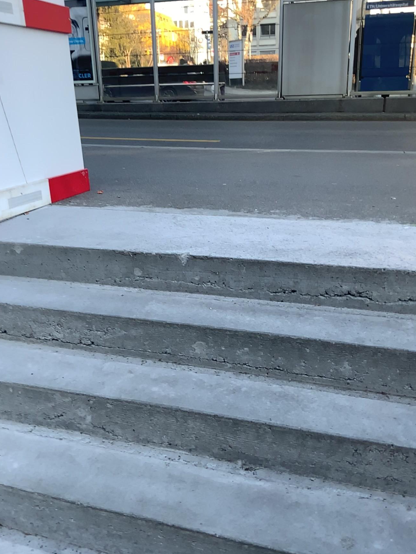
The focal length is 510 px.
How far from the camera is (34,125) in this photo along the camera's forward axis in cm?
290

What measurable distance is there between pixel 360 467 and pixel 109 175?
2.85 m

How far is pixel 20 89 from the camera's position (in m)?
2.76

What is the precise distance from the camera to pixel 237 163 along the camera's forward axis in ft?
13.8

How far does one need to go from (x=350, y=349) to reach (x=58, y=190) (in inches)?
85.2

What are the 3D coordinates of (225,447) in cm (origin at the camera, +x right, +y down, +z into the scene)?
(5, 54, 162)

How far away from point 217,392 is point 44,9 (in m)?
2.42

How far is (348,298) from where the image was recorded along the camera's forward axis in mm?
1905

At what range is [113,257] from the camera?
219 centimetres

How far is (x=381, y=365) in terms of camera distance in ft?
5.51

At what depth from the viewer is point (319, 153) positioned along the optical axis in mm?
4605

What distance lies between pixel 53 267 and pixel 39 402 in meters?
0.68

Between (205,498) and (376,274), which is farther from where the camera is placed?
(376,274)

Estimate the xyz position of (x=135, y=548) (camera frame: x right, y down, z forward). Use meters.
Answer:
(-0.21, 0.79, 1.49)

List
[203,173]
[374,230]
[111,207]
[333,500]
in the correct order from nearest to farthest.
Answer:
1. [333,500]
2. [374,230]
3. [111,207]
4. [203,173]

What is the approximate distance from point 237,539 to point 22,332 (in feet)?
3.89

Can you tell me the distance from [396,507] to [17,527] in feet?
3.73

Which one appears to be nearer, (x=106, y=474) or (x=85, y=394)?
(x=106, y=474)

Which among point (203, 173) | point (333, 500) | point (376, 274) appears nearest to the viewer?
point (333, 500)

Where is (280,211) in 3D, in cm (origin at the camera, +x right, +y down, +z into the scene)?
(38, -35, 270)

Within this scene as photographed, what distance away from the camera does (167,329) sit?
1.90m

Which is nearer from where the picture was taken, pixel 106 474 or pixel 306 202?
pixel 106 474

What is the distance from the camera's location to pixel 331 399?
1.64m
